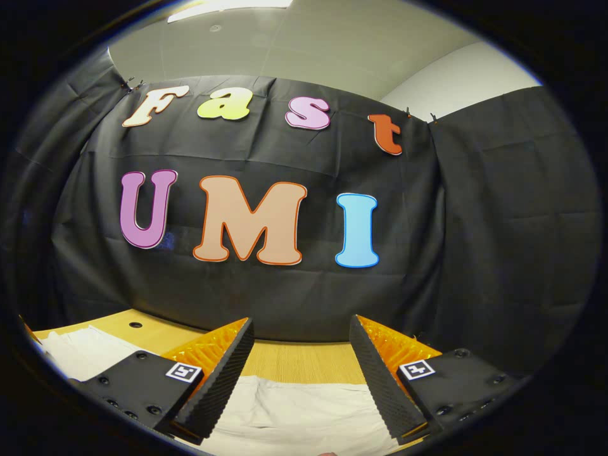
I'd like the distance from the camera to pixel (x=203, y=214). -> 23.4 inches
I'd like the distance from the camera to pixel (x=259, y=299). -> 24.4 inches
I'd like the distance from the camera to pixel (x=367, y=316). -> 27.0 inches
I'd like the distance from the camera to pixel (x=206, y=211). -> 23.3 inches
